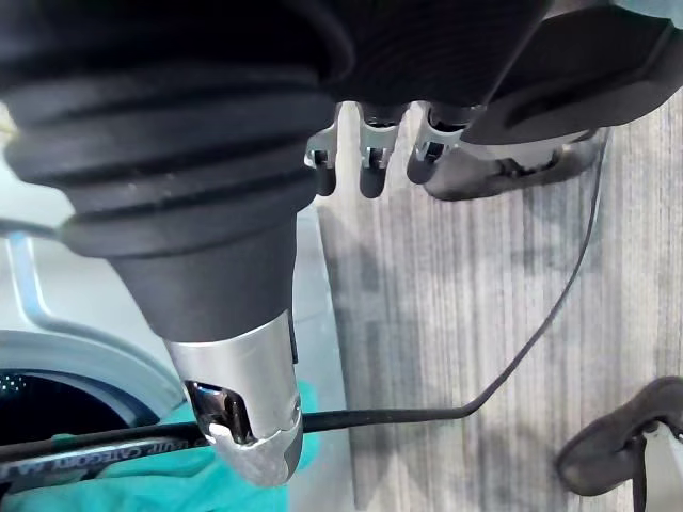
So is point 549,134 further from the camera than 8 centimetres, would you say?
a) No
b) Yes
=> b
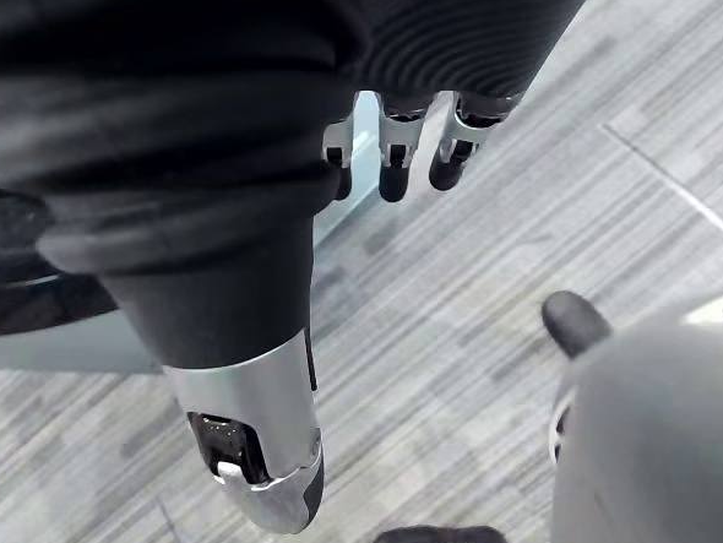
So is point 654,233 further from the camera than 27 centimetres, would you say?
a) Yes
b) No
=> a
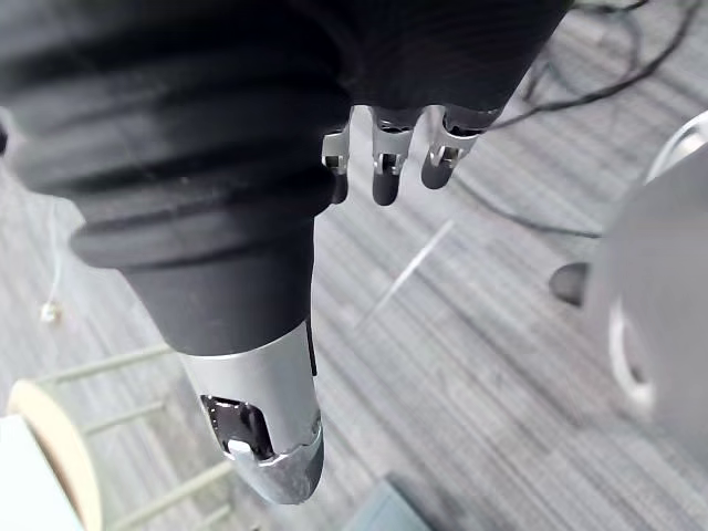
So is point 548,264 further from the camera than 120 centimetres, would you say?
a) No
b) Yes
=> a
